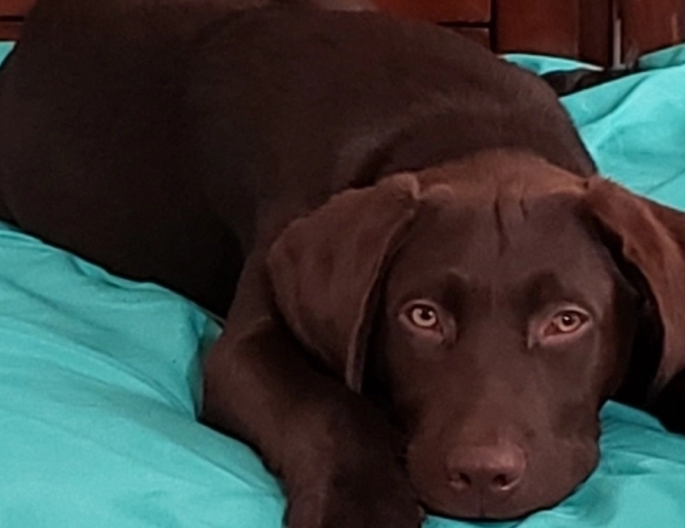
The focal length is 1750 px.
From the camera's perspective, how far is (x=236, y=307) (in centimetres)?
182

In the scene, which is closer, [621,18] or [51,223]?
[51,223]

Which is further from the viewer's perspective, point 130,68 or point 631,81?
point 631,81

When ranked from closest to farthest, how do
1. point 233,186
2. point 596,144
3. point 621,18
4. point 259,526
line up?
point 259,526, point 233,186, point 596,144, point 621,18

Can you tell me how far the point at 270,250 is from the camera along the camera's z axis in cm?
168

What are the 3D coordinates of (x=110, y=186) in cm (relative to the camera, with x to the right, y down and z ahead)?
(-29, -10, 219)

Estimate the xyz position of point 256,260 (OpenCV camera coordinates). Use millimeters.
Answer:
(-91, -4, 1846)

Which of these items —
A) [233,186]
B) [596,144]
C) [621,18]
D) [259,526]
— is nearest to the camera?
[259,526]

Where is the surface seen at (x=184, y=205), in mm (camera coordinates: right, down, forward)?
(-191, -71, 2126)

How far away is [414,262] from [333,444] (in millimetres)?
188

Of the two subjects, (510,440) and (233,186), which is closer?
(510,440)

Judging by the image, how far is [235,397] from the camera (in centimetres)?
166

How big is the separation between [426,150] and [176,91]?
45 cm

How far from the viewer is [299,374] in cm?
164

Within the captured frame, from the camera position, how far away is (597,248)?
1.59m

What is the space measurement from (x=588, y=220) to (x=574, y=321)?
108mm

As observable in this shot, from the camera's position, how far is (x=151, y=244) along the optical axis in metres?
2.15

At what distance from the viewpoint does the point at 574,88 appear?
2.85 meters

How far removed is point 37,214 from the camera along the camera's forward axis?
7.62 feet

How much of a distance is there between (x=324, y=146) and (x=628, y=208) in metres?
0.42

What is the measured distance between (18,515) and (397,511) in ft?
0.99

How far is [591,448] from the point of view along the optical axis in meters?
1.54

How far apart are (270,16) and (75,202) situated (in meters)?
0.35
